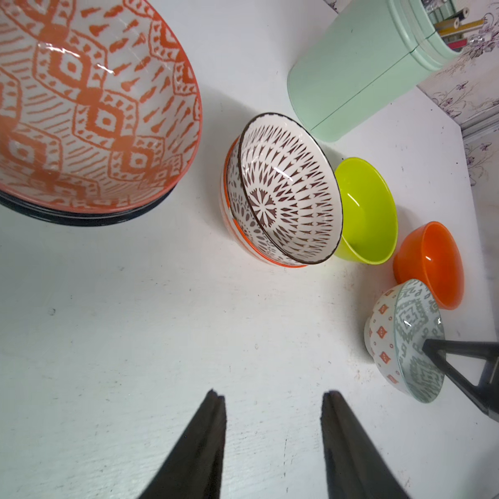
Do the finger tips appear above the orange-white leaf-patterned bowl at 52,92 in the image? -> No.
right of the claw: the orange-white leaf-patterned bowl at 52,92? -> no
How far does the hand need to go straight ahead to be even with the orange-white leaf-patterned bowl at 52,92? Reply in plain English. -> Around 11.9 cm forward.
